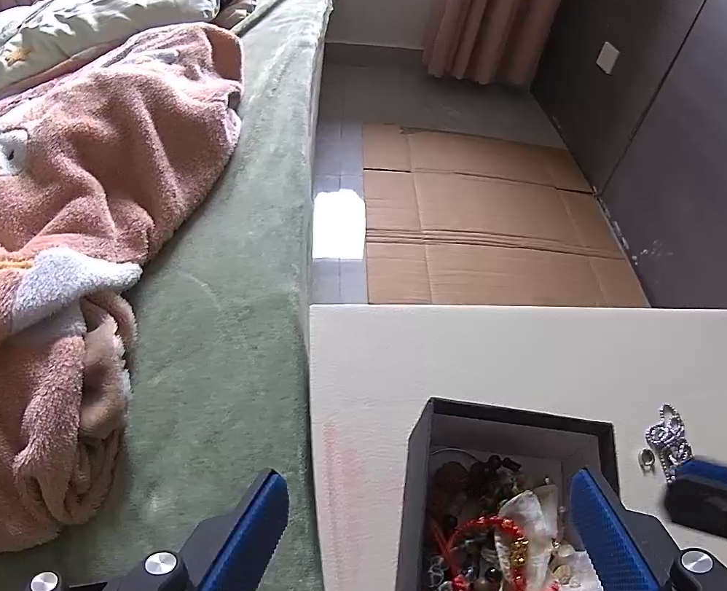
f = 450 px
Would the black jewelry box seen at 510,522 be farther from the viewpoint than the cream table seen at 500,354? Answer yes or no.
no
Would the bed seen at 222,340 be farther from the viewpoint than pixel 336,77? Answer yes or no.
no
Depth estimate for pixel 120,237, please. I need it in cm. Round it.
30 centimeters
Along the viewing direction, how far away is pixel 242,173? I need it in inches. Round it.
16 inches
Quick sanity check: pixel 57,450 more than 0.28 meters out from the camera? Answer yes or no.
no
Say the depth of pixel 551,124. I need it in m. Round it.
1.47 meters
